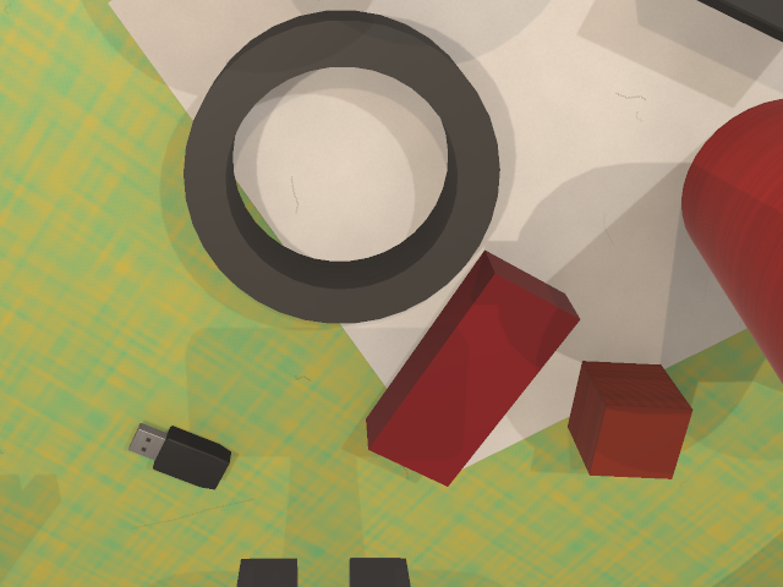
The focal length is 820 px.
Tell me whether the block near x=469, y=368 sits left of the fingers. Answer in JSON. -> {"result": false}
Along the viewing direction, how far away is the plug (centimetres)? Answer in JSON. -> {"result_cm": 33.5}
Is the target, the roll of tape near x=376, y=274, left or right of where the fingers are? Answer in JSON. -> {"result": "right"}
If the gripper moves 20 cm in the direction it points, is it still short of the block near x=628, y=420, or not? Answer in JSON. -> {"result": false}
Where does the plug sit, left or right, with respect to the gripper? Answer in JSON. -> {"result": "left"}
